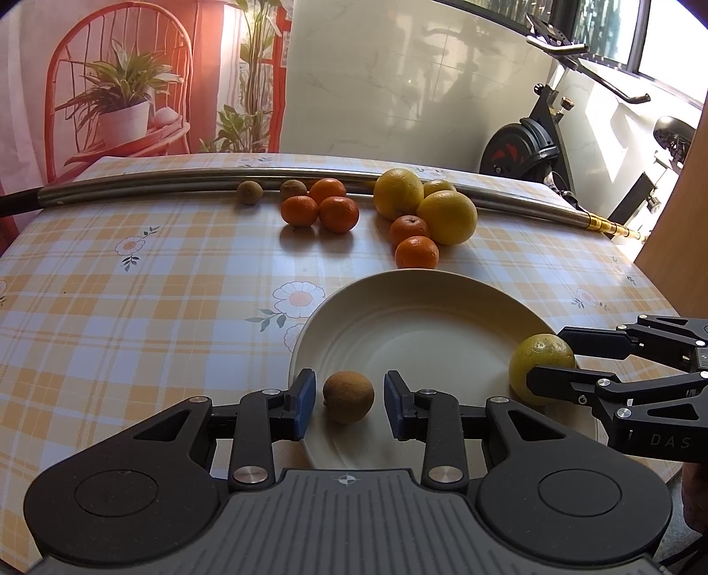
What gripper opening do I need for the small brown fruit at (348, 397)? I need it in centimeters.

Somewhere near 2.4 centimeters.

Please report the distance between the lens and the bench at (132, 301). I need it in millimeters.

Roughly 213 millimeters from the viewpoint.

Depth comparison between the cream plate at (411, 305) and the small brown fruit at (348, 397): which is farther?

The cream plate is farther.

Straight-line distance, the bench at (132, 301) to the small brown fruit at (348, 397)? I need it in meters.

The distance is about 0.180 meters.

